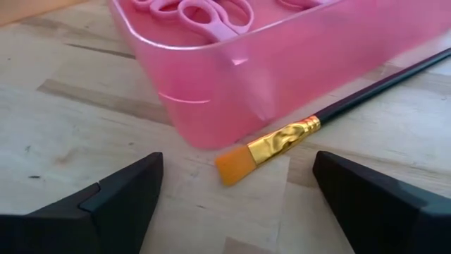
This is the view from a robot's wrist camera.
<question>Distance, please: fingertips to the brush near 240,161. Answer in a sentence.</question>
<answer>The brush near 240,161 is located 0.2 in from the end effector's fingertips.</answer>
